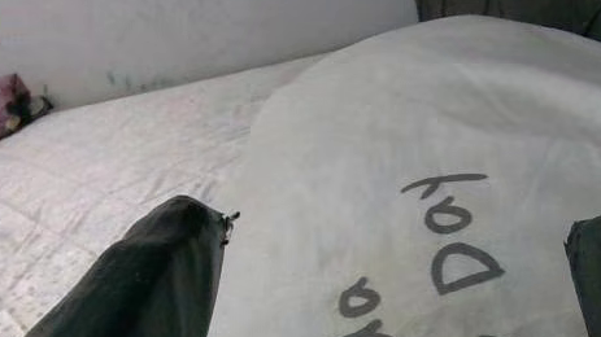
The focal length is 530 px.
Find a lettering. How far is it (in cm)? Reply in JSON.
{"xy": [439, 275], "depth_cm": 18.2}
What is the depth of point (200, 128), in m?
0.967
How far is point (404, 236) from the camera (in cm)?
20.3
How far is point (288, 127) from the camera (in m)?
0.304
